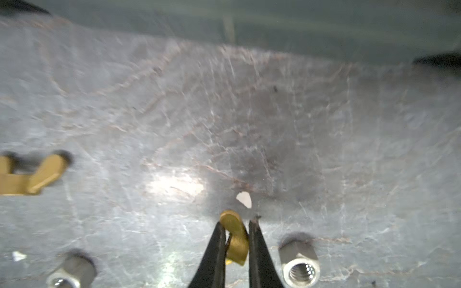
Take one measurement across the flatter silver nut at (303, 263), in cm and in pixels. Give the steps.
Physical size ≈ 2.3 cm
Edge pixels: (282, 267), (318, 261)
Size in pixels = sqrt((318 - 282)^2 + (267 - 261)^2) = 36 px
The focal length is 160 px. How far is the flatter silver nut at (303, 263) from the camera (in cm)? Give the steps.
Depth = focal length * physical size / size in pixels = 160 * 2.3 / 36 = 10.2 cm
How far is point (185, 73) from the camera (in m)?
0.092
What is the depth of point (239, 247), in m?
0.087
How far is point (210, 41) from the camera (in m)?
0.088
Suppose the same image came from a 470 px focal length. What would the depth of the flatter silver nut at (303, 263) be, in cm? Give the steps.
Depth = focal length * physical size / size in pixels = 470 * 2.3 / 36 = 30.0 cm
